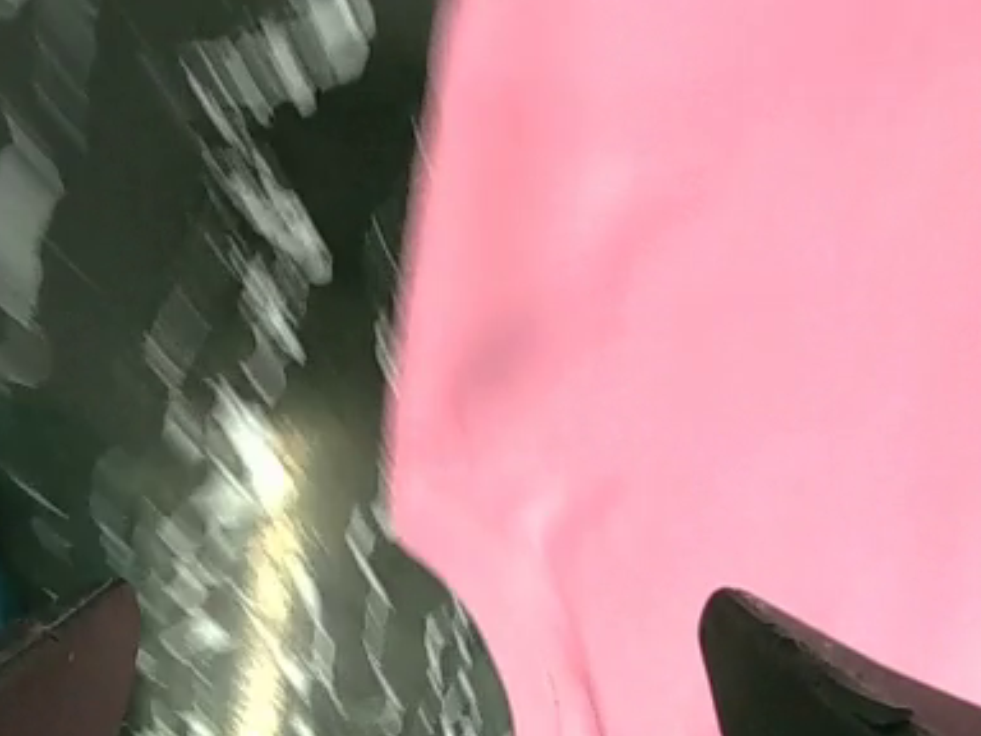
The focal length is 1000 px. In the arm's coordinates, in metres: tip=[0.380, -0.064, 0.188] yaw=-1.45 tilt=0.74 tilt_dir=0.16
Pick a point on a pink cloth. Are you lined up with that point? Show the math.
Pink cloth: pixel (826, 297)
Going straight down, the gripper lands at: (446, 473)
Offset right in the image ≈ 0.123 m
Offset up in the image ≈ 0.060 m
Image right, in the arm's axes = (cos(yaw), sin(yaw)) = (cos(-1.45), sin(-1.45)) = (0.121, -0.993)
Image up, in the arm's axes = (-sin(yaw), cos(yaw)) = (0.993, 0.121)
Move = offset right * image right + offset up * image up = 0.123 * (0.121, -0.993) + 0.060 * (0.993, 0.121) = (0.074, -0.115) m
Target = tip + move = (0.380, -0.064) + (0.074, -0.115) = (0.454, -0.179) m
Distance to move = sqrt(0.074^2 + (-0.115)^2) = 0.137 m
Lined up (within 0.02 m)? 0.137 >= 0.02, so no
